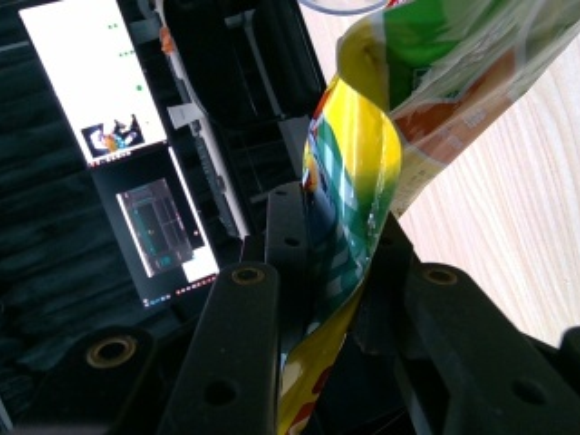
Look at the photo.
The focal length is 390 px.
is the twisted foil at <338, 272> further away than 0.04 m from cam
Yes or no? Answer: Yes.
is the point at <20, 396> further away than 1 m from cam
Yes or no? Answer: Yes.
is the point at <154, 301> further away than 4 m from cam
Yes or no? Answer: No.
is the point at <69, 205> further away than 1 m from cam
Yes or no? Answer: Yes.
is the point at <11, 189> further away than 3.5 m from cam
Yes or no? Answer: No.
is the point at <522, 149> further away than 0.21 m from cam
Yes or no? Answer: Yes.
